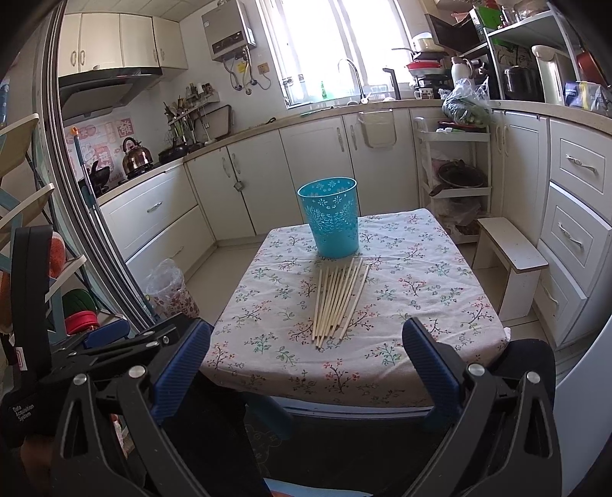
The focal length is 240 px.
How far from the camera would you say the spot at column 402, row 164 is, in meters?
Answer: Approximately 1.15 m
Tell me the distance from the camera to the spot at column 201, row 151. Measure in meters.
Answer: Approximately 1.34 m
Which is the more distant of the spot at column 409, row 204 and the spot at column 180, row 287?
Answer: The spot at column 409, row 204
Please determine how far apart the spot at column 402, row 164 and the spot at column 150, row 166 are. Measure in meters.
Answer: Approximately 1.65 m
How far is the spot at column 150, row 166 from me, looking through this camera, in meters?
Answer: Approximately 1.31 m
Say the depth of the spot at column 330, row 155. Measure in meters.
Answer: Approximately 1.22 m
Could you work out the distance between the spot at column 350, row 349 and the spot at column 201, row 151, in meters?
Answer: Approximately 1.53 m
